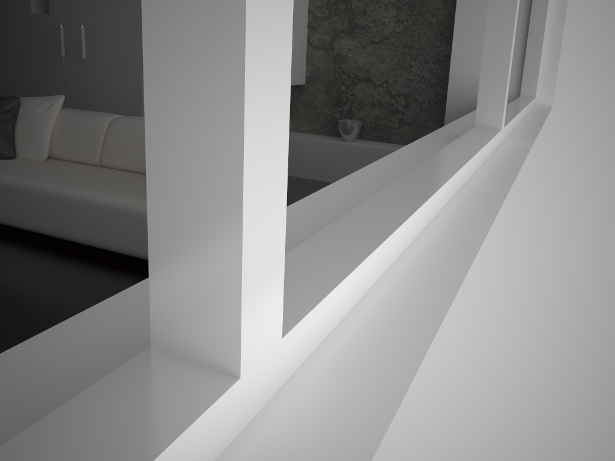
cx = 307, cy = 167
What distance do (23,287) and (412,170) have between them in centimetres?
220

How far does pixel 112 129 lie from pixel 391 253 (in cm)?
312

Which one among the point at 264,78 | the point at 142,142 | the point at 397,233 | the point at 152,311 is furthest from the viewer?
the point at 142,142

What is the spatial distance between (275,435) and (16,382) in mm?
291

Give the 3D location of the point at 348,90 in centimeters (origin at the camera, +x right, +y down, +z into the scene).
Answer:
(38, -72, 502)

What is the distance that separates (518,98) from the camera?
382 centimetres

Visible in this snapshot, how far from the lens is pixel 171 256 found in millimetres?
509

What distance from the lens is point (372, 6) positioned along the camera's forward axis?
15.6 ft

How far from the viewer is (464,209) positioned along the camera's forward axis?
1.27 metres

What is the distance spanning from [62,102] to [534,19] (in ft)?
11.5

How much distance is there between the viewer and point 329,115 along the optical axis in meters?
5.15

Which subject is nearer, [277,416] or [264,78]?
[264,78]

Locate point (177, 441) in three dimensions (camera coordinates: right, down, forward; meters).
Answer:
(-0.10, 0.22, 0.42)

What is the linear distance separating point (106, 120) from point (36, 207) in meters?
0.81

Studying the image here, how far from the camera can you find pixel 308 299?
0.66m

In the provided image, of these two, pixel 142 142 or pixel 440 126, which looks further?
pixel 440 126

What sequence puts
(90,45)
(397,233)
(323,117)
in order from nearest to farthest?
(397,233) → (323,117) → (90,45)

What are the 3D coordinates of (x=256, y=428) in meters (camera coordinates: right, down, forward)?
(-0.05, 0.26, 0.52)

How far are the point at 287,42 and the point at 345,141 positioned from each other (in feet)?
14.6

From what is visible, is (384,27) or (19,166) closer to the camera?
(19,166)

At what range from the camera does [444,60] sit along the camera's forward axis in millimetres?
4565

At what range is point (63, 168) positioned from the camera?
11.5 feet

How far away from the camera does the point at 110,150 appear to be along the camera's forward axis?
360cm
